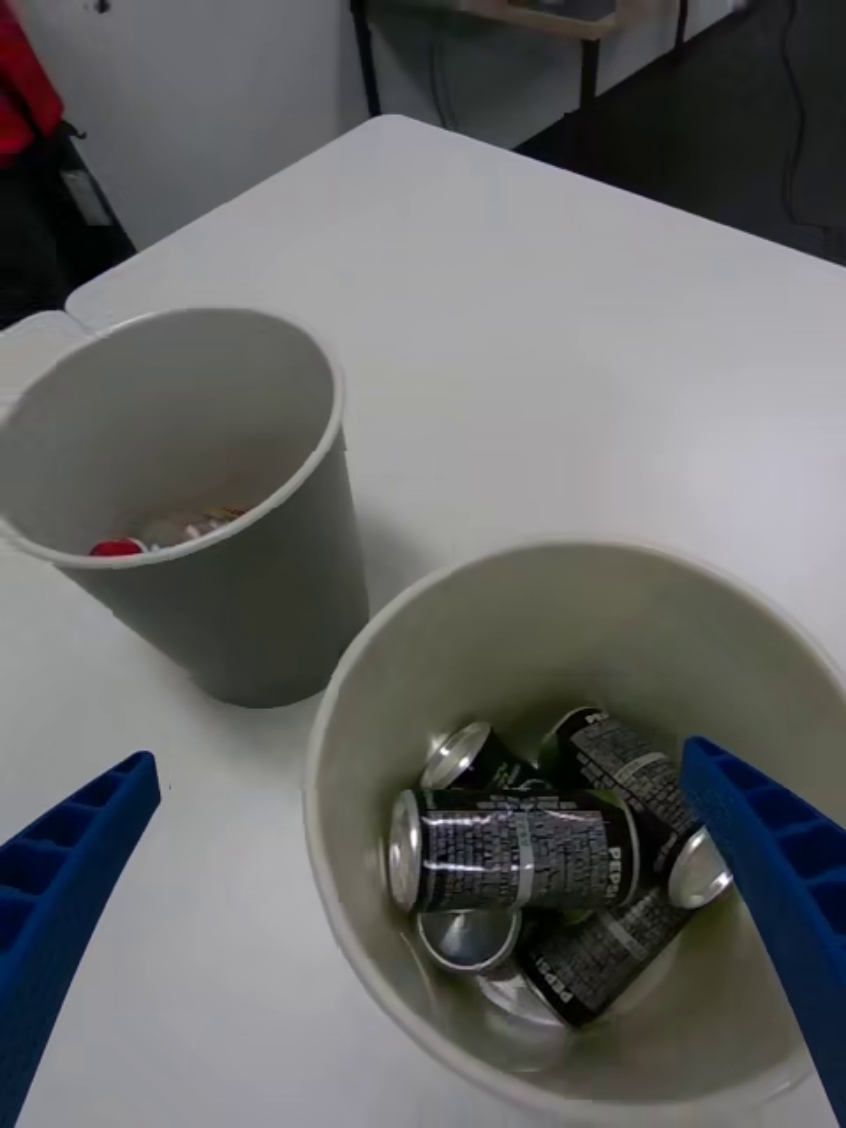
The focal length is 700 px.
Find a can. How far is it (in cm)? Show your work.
Location: (432, 852)
Edge pixels: (388, 850), (638, 850)
Size in pixels = 638 - 388 = 250 px
True size ≈ 11.3 cm
Depth = focal length · true size / size in pixels = 700 · 11.3 / 250 = 31.6 cm
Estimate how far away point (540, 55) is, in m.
2.346
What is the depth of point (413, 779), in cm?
37.0
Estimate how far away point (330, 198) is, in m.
0.937
